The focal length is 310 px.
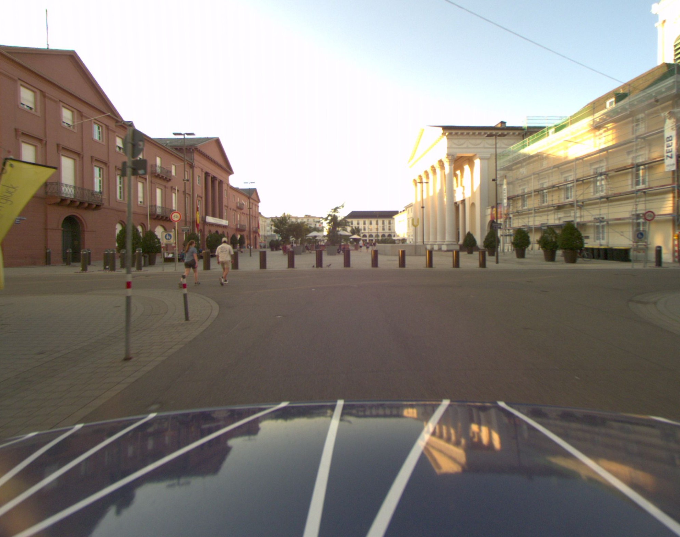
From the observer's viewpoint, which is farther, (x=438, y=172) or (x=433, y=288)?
(x=438, y=172)

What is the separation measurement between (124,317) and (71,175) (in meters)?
26.6

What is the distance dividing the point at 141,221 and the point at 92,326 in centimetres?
3459

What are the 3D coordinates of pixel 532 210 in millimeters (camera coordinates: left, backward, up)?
(-22275, -35573, 6773)

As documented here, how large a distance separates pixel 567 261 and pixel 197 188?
48.7m

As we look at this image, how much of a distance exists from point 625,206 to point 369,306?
28.6 metres

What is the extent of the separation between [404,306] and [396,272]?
811cm

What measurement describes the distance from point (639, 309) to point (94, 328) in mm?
13085

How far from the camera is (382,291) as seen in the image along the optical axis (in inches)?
413

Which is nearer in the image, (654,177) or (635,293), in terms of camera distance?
(635,293)

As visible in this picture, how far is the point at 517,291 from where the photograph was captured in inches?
424

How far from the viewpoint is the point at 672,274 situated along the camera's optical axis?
15.3 meters

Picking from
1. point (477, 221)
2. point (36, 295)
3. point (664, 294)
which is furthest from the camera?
point (477, 221)

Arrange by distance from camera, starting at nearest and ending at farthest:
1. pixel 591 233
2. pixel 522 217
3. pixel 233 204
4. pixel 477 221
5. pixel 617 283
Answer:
pixel 617 283
pixel 591 233
pixel 522 217
pixel 477 221
pixel 233 204

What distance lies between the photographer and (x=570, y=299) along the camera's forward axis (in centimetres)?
937

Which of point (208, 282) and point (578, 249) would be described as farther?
point (578, 249)

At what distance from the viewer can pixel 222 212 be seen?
61609 mm

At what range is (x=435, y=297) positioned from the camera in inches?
381

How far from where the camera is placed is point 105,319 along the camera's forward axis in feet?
23.7

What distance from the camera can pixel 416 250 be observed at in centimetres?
3660

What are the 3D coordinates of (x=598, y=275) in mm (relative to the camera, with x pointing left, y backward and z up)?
(-12489, -15116, -285)

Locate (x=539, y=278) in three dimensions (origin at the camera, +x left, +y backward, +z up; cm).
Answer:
(-884, -1391, -42)

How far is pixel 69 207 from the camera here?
2479 centimetres
